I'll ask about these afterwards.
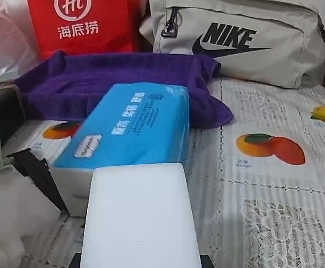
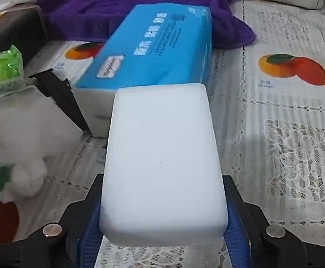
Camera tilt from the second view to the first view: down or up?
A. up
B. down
A
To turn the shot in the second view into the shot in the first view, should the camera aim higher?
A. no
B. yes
B
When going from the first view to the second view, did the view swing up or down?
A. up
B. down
B
